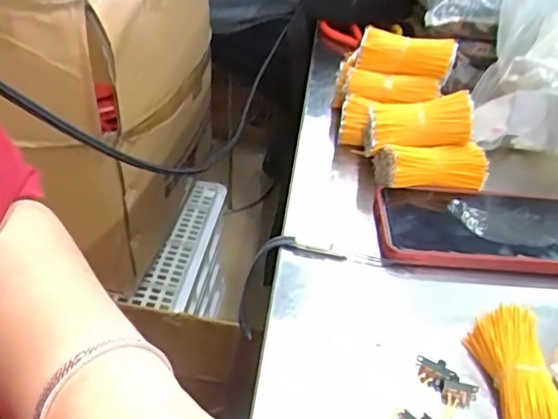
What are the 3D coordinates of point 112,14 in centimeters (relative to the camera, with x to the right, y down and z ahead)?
(-19.1, -22.4, 64.8)

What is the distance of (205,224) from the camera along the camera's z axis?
1086 mm

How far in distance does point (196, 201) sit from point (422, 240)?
76.1 centimetres

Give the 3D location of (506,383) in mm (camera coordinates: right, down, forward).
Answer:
(122, 93, 301)

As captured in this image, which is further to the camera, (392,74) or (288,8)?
(288,8)

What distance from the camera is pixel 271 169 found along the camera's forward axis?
1.72m

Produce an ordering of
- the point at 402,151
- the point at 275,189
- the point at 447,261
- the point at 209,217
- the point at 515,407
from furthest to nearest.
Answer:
the point at 275,189 > the point at 209,217 > the point at 402,151 > the point at 447,261 > the point at 515,407

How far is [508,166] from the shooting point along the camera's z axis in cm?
53.4

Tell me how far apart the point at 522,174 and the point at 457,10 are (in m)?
0.17

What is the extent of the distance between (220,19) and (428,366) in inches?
41.19

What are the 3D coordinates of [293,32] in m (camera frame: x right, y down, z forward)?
(0.021, -0.254, 0.813)

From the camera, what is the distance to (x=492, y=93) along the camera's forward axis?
491 millimetres

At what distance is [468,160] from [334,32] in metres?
0.31

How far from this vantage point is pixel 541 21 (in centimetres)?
48.7

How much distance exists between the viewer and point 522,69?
0.47 m

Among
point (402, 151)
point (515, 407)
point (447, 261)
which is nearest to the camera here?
point (515, 407)

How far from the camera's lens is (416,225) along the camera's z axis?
0.41 meters

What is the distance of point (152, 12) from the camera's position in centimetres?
72.0

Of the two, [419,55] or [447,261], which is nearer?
[447,261]

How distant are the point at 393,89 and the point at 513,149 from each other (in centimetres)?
12.7

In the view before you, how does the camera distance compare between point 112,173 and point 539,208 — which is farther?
point 112,173

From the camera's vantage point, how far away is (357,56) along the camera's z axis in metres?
0.52

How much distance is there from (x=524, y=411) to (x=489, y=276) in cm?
12.0
